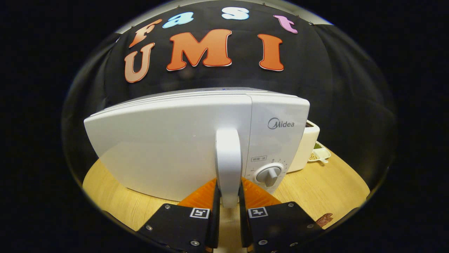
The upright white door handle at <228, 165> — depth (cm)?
9.1 centimetres
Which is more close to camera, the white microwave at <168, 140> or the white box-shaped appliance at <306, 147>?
the white microwave
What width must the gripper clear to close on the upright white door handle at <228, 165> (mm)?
21 millimetres
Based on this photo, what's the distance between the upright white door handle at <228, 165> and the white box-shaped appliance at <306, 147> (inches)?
9.7 inches
